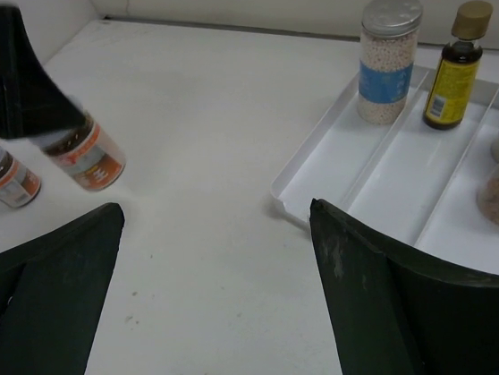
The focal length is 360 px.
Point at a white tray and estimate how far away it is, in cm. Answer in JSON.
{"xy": [406, 177], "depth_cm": 40.9}
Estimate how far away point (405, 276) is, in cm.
7.1
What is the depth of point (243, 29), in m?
0.689
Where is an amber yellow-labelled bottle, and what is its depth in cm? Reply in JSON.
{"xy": [452, 89], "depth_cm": 38.4}
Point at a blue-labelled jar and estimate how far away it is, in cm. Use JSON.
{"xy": [392, 16], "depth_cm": 35.5}
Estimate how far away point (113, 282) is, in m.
0.429
